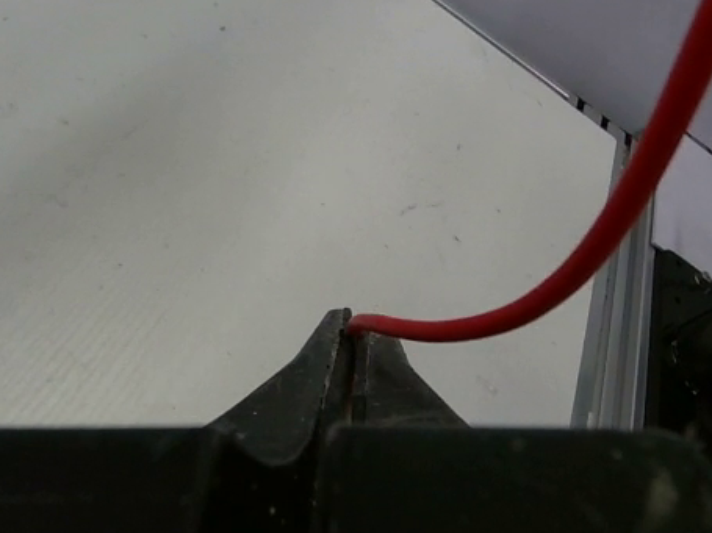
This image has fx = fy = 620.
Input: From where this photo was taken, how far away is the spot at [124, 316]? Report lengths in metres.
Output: Maybe 0.267 metres.
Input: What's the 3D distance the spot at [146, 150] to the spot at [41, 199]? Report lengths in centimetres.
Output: About 5.8 centimetres apart.
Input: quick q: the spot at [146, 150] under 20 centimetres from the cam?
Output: No.
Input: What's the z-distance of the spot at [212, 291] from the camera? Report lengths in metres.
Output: Looks like 0.292 metres.
